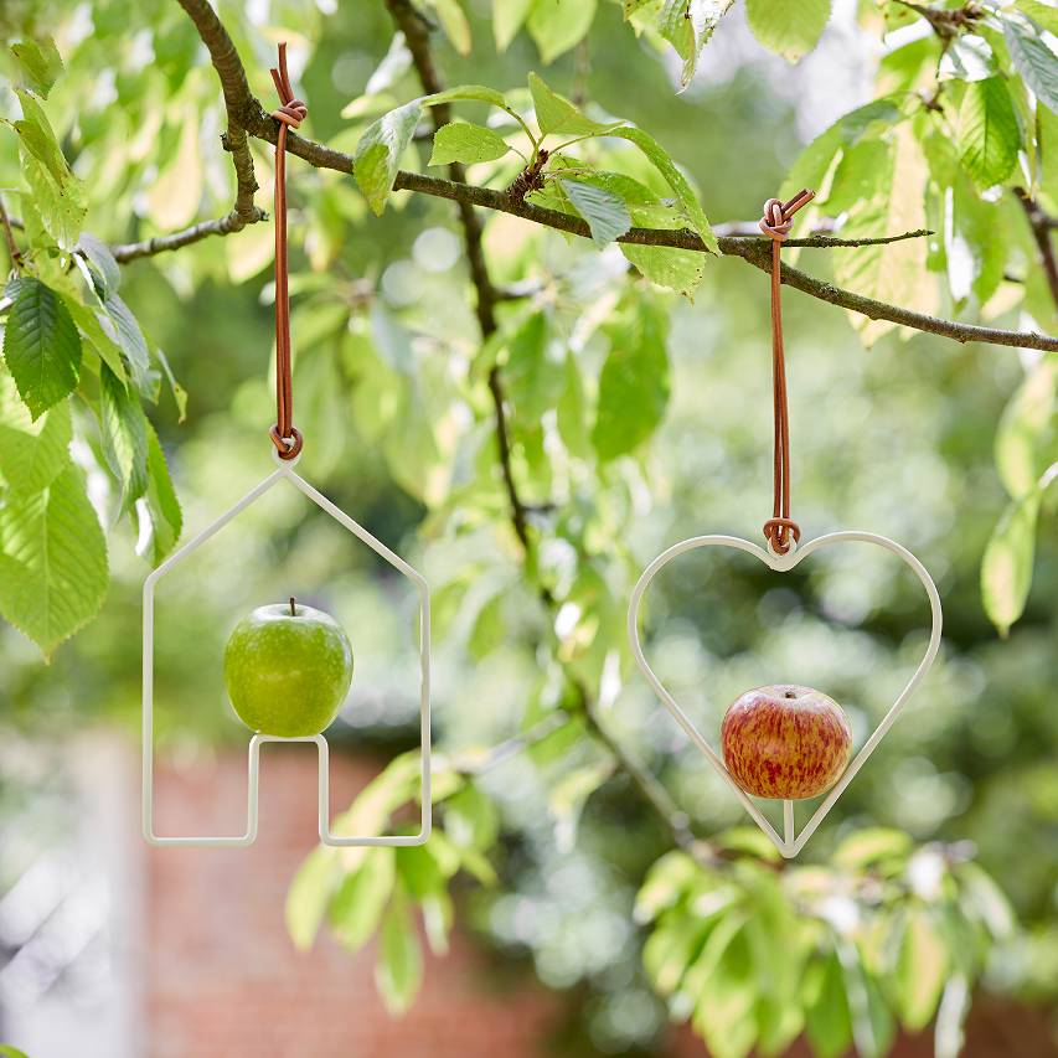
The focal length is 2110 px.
Q1. is the white metal frame at column 318, row 739 thinner than 10 centimetres across
Return JSON.
A1. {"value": false}

Q2. Give me the width of the red apple at column 785, row 742, please. Give it in centimetres. A rough figure will do. Return JSON.
A2. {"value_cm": 7}

Q3. would the heart-shaped metal frame at column 784, row 566 be more than 30 centimetres across
Return JSON.
A3. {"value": false}

Q4. Can you tell whether the green apple at column 288, row 670 is broader than 10 centimetres? Return JSON.
A4. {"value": false}

